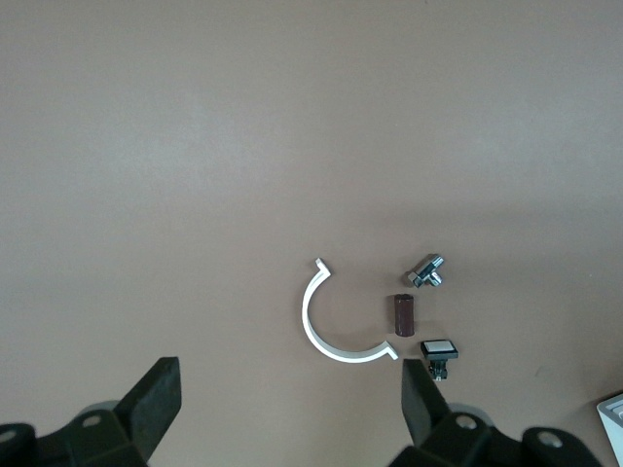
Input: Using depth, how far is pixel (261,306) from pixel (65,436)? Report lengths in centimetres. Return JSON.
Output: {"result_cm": 50.6}
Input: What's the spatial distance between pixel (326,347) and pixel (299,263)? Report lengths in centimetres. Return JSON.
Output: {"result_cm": 14.2}
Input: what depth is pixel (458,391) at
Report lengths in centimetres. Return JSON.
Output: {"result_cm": 62.6}
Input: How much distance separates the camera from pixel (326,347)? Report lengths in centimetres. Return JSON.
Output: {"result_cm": 59.8}
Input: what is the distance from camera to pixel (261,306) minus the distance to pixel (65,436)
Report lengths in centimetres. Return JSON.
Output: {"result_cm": 50.2}
